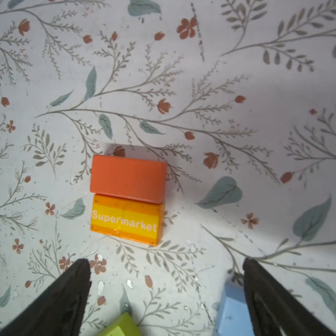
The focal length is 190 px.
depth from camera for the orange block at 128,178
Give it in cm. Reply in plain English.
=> 14.4 cm.
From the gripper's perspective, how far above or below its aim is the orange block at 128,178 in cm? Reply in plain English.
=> I'd say 1.3 cm up.
